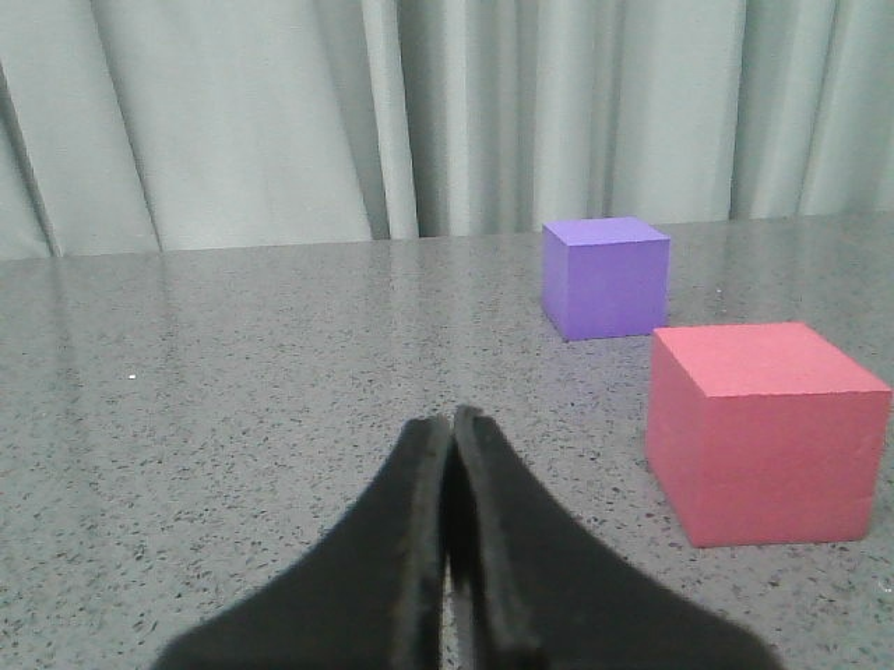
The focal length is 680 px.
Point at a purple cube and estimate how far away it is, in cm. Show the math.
Pixel: (604, 275)
Opposite edges: (542, 278), (668, 278)
Apparent size = 668 − 542 = 126 px
Physical size ≈ 8.0 cm
Distance = focal length × physical size ÷ apparent size = 680 × 8.0 ÷ 126 = 43.2 cm
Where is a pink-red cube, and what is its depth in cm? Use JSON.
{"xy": [761, 433], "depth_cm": 22.4}
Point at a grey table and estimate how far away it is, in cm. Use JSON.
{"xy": [252, 362], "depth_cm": 40.2}
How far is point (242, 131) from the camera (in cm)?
61.9
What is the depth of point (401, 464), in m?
0.099
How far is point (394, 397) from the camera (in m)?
0.353
